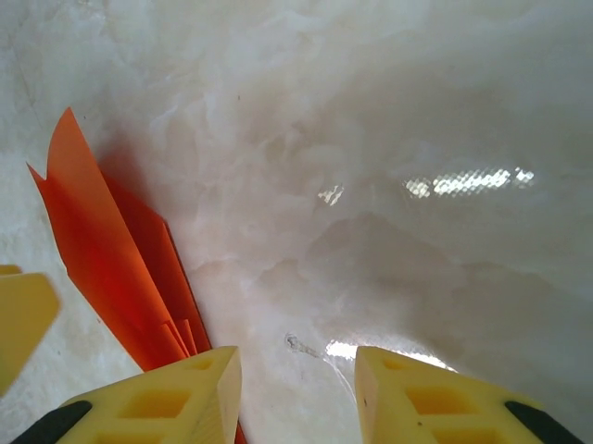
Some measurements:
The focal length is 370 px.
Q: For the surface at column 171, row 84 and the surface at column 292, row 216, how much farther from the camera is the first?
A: 1.0 in
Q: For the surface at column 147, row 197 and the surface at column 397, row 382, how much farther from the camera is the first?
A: 3.9 in
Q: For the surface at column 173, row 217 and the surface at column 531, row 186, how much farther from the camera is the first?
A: 3.1 in
